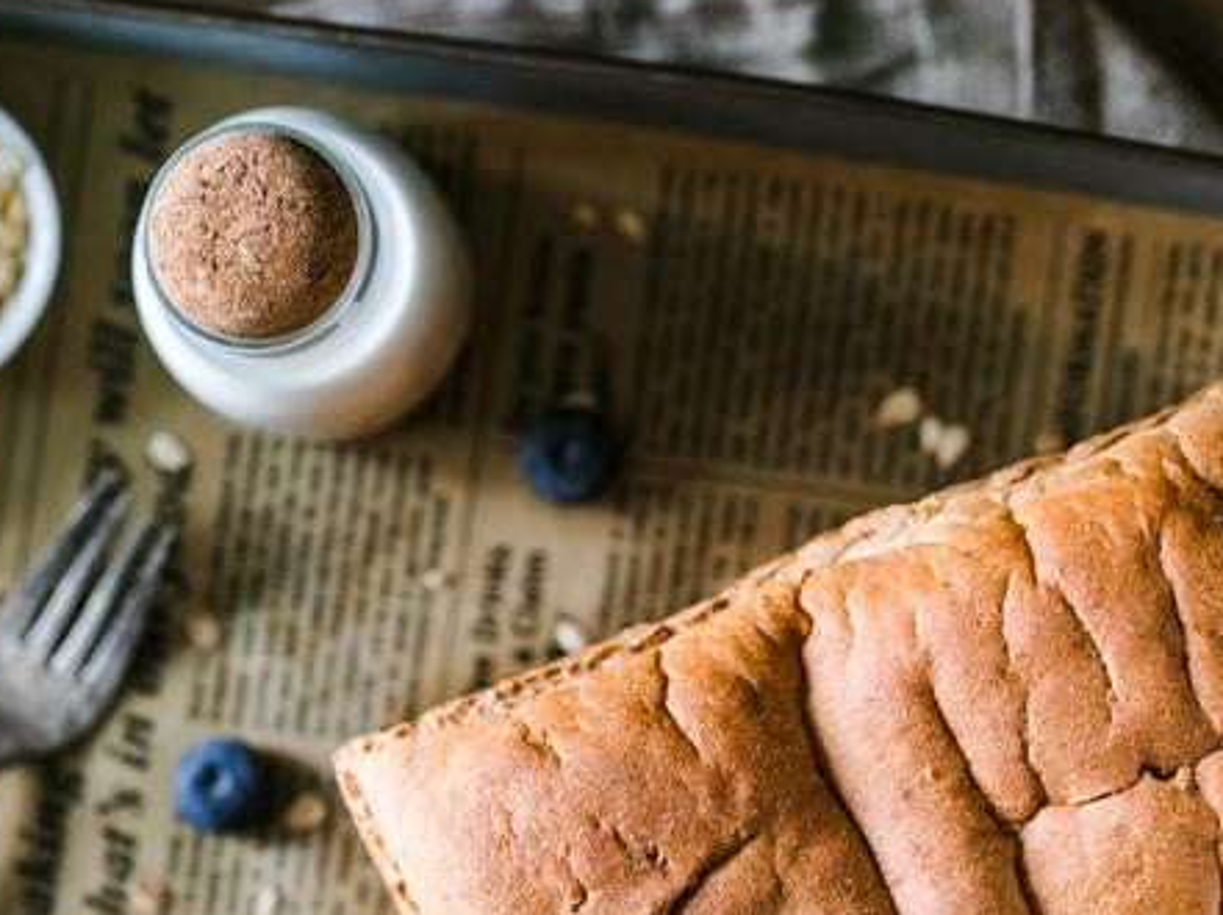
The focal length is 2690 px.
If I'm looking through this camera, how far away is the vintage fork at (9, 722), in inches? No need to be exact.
19 in

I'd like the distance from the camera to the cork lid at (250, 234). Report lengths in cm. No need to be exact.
43 cm

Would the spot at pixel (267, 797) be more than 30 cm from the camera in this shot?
yep

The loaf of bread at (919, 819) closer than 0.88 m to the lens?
yep

